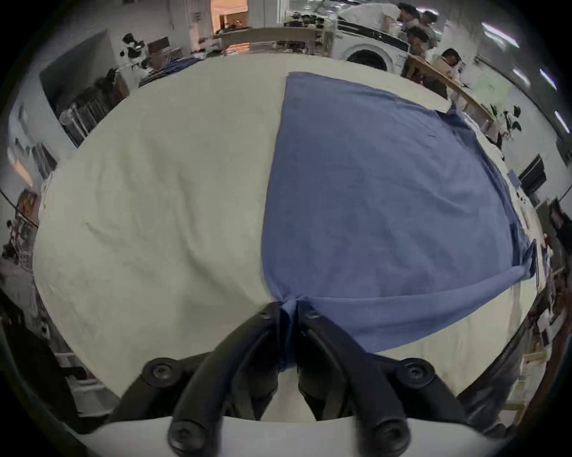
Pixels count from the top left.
| pixel [238, 167] observed depth (millimetres) | 152 |
| farthest of pixel [197, 188] and pixel [229, 114] | pixel [229, 114] |
| sensor-to-pixel [181, 99] distance (millimetres) | 230 |
| closer one (pixel [354, 97], pixel [391, 163]) | pixel [391, 163] |
| distance from pixel [229, 114] to pixel [197, 188] (millimetres) | 128 |
